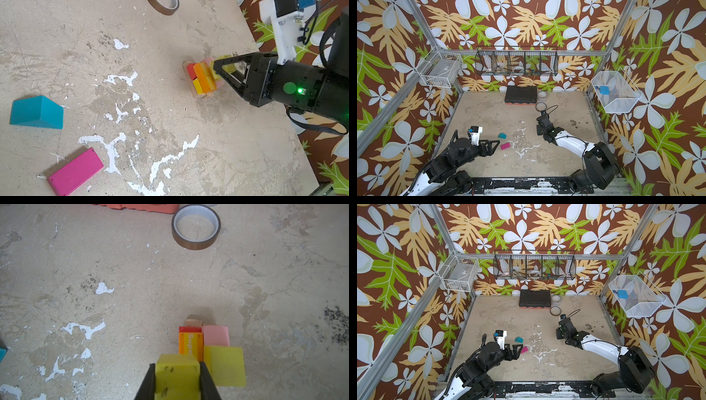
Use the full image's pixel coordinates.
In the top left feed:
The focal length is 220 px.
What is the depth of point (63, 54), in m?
0.329
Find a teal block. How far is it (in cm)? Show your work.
Pixel: (36, 112)
Endpoints: (36, 126), (38, 95)
Apparent size = √((38 − 36)² + (126 − 95)²) = 31 px
Physical size ≈ 3.5 cm
Depth = focal length × physical size ÷ apparent size = 220 × 3.5 ÷ 31 = 24.8 cm
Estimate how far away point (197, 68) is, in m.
0.438
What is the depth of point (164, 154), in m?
0.363
